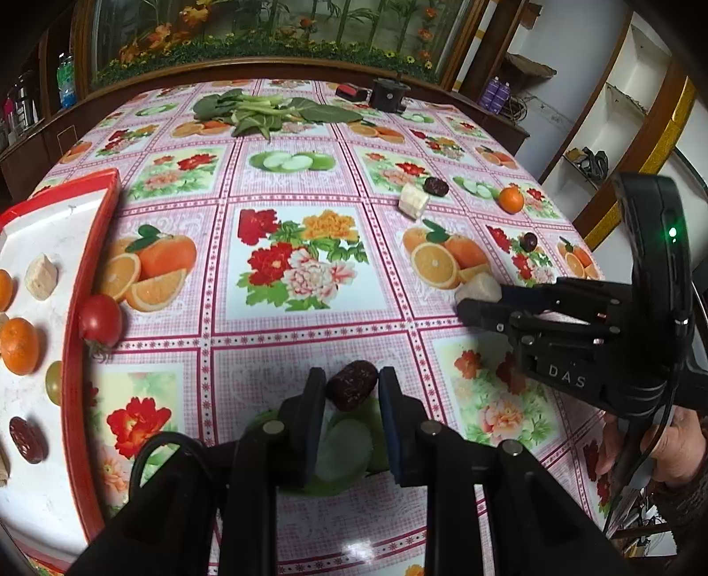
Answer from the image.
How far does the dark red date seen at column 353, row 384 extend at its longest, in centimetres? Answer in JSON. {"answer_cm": 2.6}
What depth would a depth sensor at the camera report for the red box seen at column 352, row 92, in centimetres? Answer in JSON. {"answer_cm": 39.7}
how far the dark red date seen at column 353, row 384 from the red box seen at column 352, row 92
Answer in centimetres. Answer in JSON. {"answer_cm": 51.7}
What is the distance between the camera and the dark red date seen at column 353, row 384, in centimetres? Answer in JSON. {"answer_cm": 11.7}
